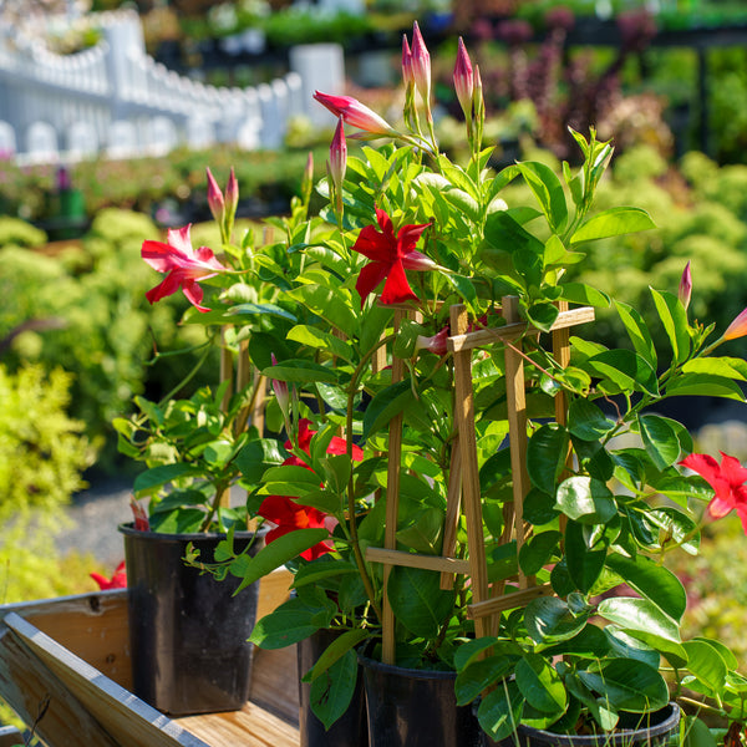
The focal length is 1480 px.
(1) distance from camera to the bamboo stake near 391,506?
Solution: approximately 1.5 m
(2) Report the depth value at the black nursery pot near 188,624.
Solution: approximately 1.9 m
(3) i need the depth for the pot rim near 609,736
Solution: approximately 1.4 m
